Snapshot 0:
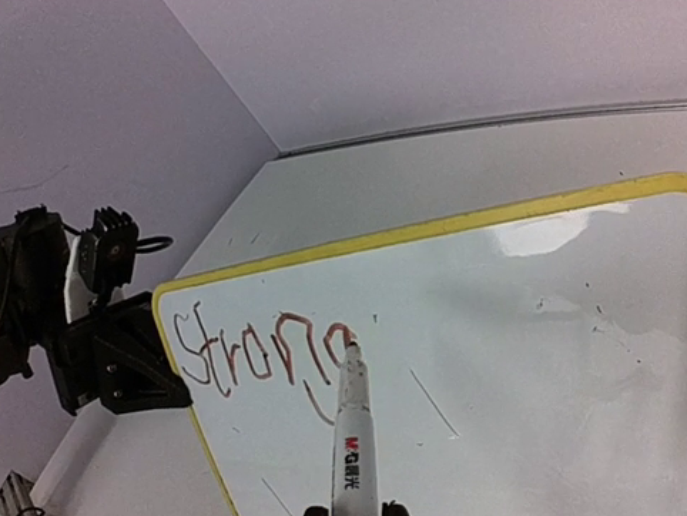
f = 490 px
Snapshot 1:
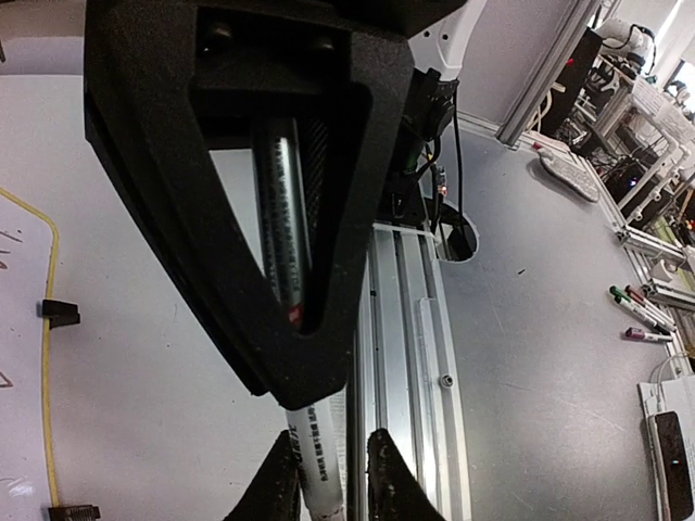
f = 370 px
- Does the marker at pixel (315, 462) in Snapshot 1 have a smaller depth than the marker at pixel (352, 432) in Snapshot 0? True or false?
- true
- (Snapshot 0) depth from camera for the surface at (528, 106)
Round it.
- 58 centimetres
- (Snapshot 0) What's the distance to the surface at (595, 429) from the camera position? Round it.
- 16 centimetres
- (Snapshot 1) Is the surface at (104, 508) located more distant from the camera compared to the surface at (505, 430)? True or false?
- false
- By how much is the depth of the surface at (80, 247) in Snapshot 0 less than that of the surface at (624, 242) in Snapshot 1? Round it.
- 23 centimetres
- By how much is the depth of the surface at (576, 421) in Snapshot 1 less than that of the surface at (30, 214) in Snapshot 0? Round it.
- 5 centimetres
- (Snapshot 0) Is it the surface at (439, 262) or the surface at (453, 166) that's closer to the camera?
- the surface at (439, 262)
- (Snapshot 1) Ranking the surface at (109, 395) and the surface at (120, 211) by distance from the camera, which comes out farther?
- the surface at (120, 211)
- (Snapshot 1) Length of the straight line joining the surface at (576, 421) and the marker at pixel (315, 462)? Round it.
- 37 centimetres
